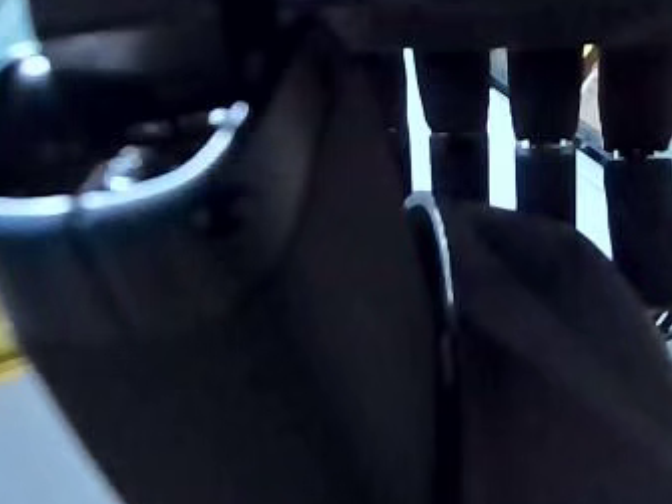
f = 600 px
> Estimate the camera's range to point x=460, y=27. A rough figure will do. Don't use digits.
six centimetres
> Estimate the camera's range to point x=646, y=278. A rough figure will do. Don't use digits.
eleven centimetres
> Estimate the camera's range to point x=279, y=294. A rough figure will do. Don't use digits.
five centimetres
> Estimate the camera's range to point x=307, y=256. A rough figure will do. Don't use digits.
five centimetres
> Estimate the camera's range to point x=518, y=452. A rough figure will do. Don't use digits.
six centimetres
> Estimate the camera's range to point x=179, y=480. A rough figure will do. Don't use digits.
five centimetres
